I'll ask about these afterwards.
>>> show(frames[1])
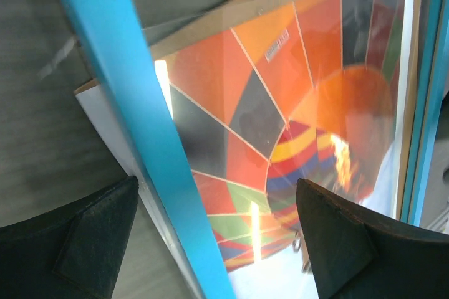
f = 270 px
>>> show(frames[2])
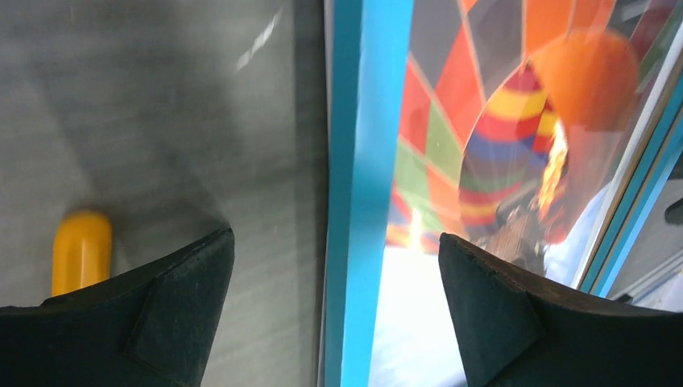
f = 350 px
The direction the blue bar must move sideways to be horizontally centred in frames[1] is left.
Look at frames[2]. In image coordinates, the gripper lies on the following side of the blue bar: left.
